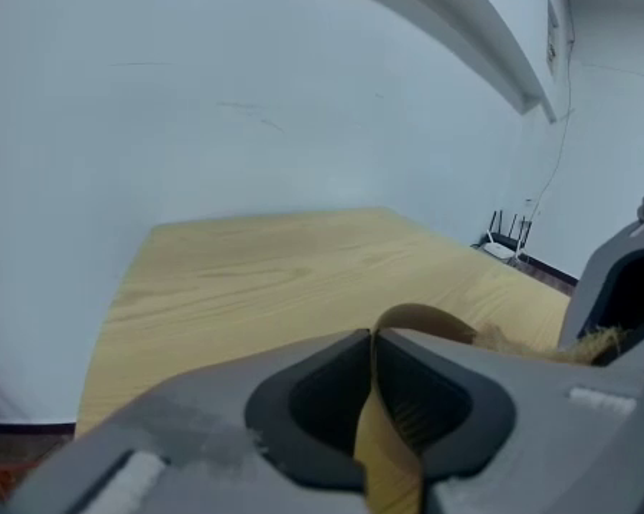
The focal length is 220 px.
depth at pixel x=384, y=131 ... 19.9 inches.
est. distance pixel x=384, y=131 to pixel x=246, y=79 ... 14.5 inches.
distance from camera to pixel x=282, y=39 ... 11.8 inches.
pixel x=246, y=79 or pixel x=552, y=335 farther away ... Pixel x=246, y=79.
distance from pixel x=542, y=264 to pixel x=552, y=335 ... 90.5 inches.
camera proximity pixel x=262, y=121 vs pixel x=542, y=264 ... Pixel x=262, y=121.
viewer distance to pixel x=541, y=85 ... 22.5 inches.
